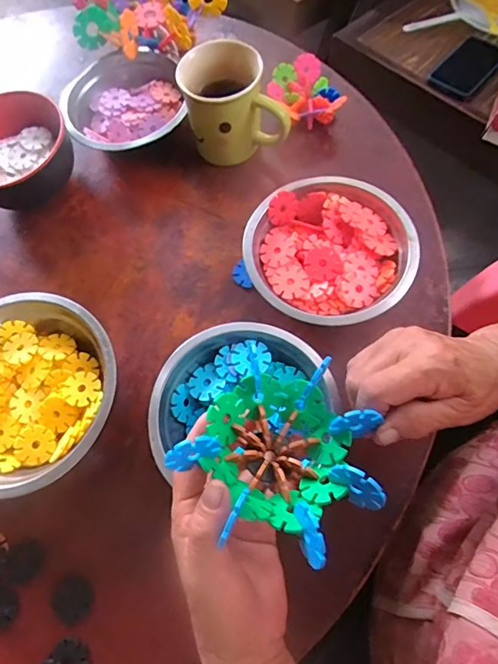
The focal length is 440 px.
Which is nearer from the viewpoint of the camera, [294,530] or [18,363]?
[294,530]

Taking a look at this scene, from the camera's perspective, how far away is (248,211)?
45.5 centimetres

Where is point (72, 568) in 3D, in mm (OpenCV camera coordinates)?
(-141, 187, 345)

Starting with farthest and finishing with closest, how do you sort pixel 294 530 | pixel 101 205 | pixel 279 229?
pixel 101 205, pixel 279 229, pixel 294 530

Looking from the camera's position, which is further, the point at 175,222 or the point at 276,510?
the point at 175,222

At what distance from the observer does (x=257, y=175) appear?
475 mm

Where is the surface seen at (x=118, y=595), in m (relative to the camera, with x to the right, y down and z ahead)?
(-0.102, 0.205, 0.341)

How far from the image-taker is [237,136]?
1.425ft

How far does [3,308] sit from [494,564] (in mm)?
398

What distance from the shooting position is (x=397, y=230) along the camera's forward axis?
399 millimetres

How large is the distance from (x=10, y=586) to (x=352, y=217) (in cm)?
41.4

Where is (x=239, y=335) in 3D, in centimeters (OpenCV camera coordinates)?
(-0.9, 0.3, 37.1)

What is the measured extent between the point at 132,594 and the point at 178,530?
0.416ft

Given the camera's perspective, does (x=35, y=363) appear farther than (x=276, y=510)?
Yes

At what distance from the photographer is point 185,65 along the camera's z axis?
15.71 inches

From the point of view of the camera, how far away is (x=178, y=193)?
46.5 cm

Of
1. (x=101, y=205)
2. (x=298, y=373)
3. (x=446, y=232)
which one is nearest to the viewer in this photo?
(x=298, y=373)

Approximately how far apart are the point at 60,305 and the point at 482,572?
0.35 m

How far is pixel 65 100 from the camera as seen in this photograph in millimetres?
462

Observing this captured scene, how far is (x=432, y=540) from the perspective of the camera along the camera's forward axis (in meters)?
0.34

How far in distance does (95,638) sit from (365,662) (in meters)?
0.22

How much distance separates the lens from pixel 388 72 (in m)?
0.78

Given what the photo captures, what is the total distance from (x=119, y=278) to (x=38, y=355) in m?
0.11
